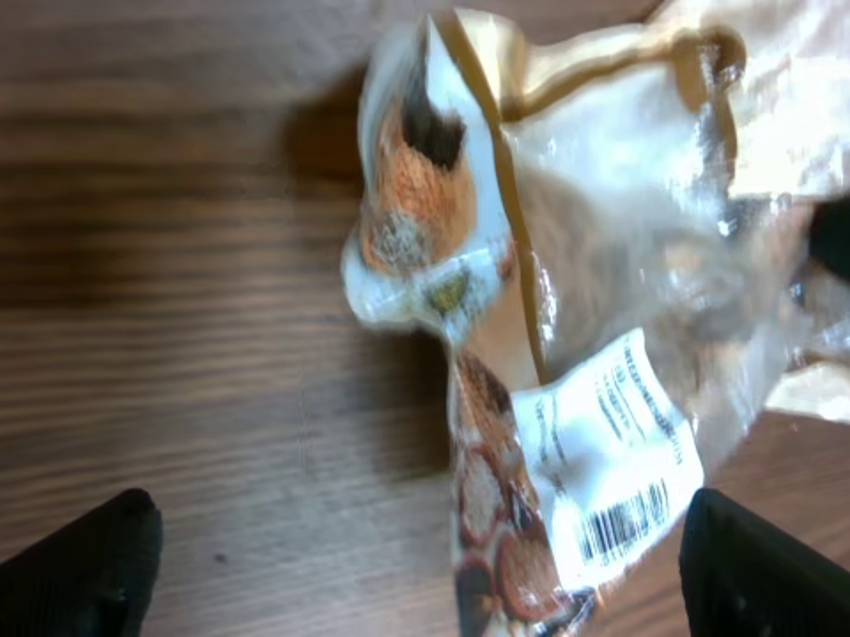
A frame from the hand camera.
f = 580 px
**Question:** Operator check: the barcode label located at (617, 528) left or right of TCP?
**Answer:** right

**Question:** Quick one: depth of the barcode label located at (617, 528)?
**Answer:** 0.087 m

